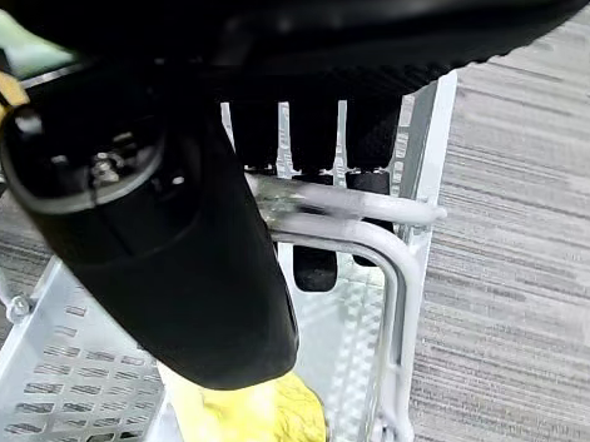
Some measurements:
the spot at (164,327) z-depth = 2.9 inches
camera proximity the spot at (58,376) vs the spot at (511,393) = the spot at (58,376)
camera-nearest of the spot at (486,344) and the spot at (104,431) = the spot at (104,431)
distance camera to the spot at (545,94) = 37.7 inches
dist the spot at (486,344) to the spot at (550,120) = 23.5 inches
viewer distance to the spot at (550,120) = 36.0 inches
